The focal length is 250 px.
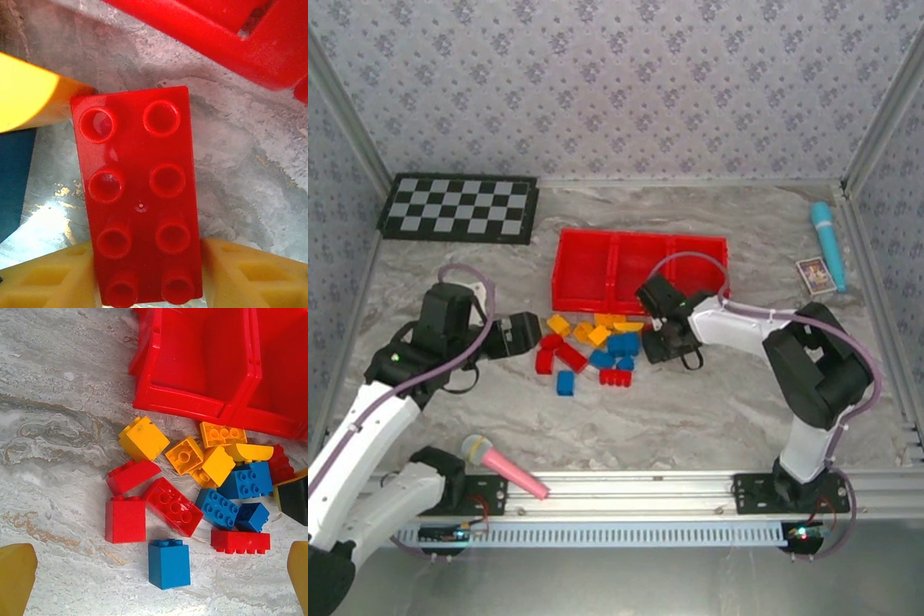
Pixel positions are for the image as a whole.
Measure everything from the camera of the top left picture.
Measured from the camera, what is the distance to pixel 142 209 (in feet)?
0.228

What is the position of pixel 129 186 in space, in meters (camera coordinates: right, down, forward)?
(-0.007, 0.009, 0.068)

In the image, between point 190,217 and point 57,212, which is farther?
point 57,212

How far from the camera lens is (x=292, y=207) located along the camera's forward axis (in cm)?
9.0

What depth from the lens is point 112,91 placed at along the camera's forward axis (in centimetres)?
8.4

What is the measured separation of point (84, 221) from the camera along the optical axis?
0.092 m

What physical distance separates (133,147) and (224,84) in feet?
0.130

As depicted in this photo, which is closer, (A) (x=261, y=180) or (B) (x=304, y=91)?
(B) (x=304, y=91)

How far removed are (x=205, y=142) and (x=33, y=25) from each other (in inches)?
2.70

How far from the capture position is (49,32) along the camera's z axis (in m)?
0.081

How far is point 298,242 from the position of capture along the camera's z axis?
0.093m

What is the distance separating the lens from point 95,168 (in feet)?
0.222

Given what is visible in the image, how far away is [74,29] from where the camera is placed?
81 millimetres

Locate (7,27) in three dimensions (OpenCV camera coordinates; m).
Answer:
(-0.048, -0.041, 0.081)

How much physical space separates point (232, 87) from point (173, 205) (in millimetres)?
44

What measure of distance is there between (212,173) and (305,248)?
47 millimetres

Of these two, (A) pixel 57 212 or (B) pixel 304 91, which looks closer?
(B) pixel 304 91
